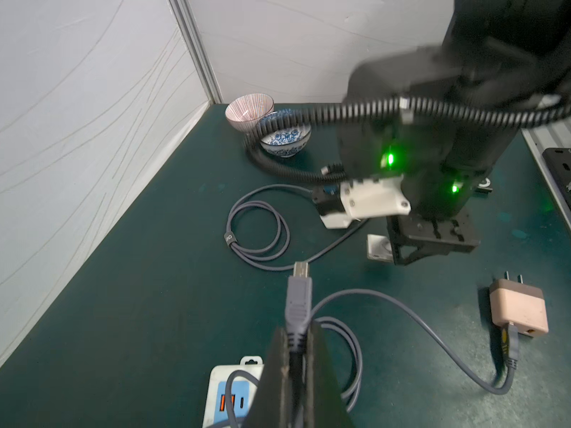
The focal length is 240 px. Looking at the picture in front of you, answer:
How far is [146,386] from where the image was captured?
11.66 inches

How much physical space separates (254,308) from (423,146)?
0.900ft

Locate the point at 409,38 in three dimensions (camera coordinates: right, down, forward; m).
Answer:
(0.265, -0.353, 0.502)

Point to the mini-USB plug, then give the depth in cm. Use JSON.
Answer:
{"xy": [299, 293], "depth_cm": 9.4}

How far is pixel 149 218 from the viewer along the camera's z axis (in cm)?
46.5

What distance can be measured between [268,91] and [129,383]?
26.17 inches

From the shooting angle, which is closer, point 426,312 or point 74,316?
point 426,312

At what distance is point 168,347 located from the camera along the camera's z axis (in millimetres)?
317

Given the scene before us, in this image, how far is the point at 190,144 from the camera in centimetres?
59.4

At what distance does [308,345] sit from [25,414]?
432mm

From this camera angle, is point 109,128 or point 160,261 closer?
point 160,261

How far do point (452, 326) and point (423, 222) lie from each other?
13.9cm

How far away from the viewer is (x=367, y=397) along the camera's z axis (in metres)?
0.26

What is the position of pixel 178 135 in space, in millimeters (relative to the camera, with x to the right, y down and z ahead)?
(-279, -193, 620)

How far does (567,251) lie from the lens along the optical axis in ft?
1.00

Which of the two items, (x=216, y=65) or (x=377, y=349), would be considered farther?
(x=216, y=65)

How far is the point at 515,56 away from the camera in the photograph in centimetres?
12.5

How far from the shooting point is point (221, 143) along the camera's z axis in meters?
0.58
